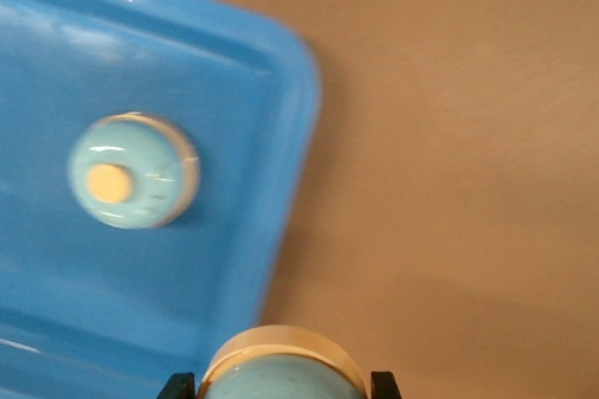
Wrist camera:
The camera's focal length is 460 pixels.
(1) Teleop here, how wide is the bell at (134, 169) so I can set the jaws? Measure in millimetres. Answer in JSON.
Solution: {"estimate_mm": 67}
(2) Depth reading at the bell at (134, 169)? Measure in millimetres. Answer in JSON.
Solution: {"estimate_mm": 229}
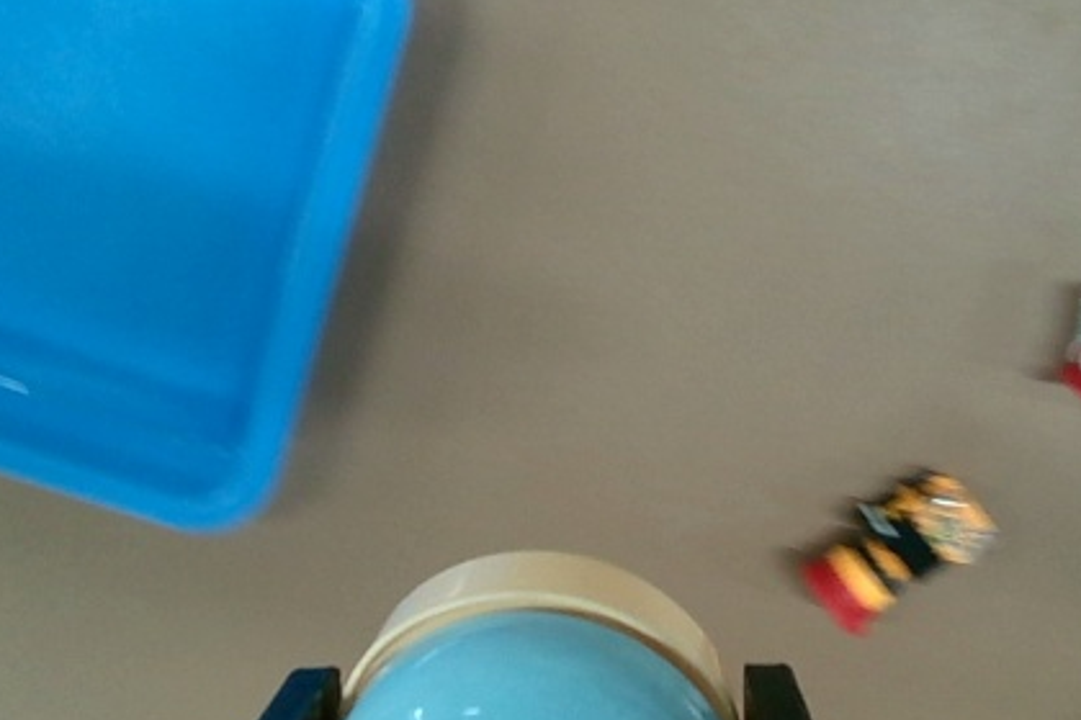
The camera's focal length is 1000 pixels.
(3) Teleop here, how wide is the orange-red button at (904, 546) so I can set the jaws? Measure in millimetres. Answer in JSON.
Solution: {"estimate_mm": 37}
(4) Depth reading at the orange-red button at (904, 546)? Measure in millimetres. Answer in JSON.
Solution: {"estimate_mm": 421}
